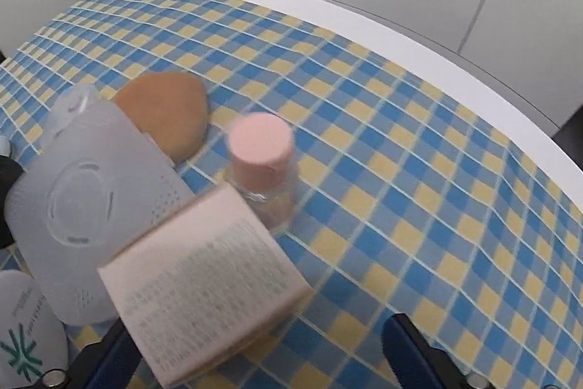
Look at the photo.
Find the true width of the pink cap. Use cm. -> about 1.9 centimeters
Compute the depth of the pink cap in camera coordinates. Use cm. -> about 9.2 centimeters
